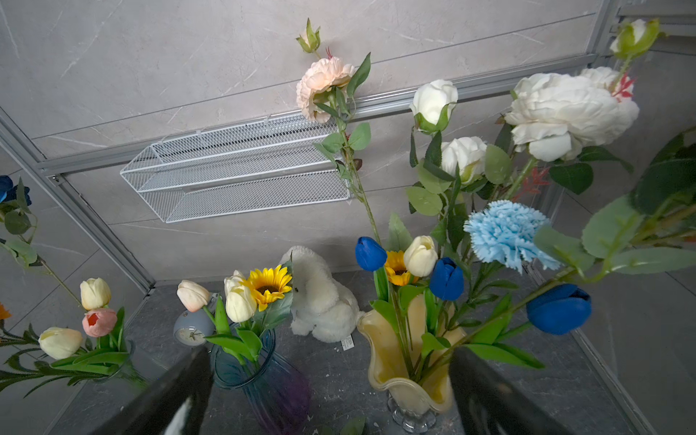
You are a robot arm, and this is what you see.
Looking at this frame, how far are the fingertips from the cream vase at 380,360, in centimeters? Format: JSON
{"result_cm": 25.2}
